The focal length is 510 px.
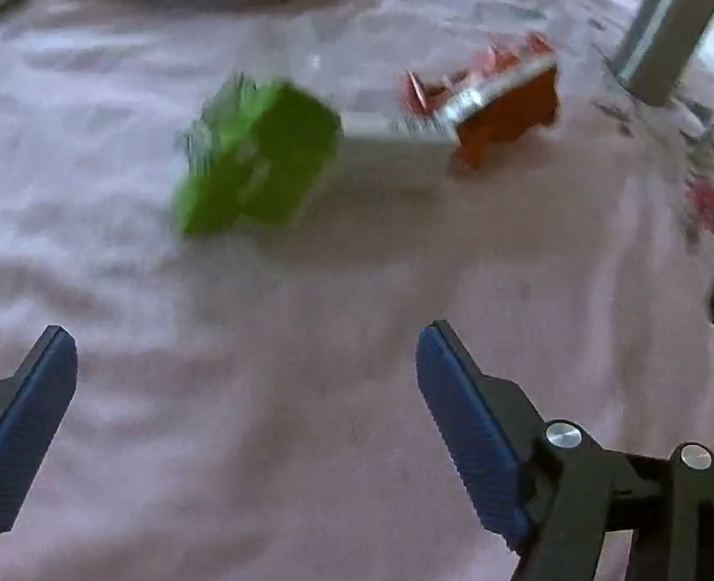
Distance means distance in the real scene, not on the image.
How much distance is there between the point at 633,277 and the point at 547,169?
93mm

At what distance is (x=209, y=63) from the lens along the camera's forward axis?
1.020ft

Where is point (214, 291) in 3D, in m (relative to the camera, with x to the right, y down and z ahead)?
(-0.067, 0.001, 0.237)

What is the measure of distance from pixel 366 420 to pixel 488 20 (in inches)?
14.91

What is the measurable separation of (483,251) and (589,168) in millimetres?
128

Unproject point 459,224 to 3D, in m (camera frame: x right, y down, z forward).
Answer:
(0.059, -0.036, 0.287)

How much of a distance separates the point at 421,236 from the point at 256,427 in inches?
5.30

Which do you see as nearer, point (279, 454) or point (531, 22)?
point (279, 454)

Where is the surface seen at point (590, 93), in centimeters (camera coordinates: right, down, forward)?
(21.0, -15.5, 38.6)

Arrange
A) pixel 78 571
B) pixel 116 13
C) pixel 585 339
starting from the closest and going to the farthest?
pixel 78 571
pixel 585 339
pixel 116 13

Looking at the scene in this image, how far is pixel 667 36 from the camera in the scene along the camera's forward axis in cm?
36.4

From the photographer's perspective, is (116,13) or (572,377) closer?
(572,377)

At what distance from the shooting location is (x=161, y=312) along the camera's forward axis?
224mm

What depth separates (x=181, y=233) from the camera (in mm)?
247

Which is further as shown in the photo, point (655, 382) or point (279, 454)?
point (655, 382)

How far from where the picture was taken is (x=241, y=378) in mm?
220

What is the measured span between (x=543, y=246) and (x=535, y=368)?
78 millimetres

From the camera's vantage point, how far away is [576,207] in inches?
12.41

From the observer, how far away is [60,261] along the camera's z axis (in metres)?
0.22

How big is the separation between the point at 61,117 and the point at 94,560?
0.25 metres

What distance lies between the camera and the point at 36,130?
25.4cm

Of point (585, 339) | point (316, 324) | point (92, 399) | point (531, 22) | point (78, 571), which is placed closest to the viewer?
point (78, 571)

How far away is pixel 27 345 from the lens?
0.20 metres
